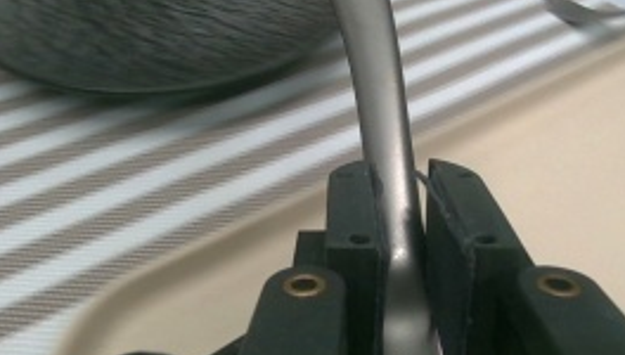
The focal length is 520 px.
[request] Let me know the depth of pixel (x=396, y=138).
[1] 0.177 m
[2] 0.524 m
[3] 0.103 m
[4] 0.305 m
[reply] 3
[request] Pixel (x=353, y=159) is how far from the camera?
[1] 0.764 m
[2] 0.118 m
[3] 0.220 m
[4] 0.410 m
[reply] 3
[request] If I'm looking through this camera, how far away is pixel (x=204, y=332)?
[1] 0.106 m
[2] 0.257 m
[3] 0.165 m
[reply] 3
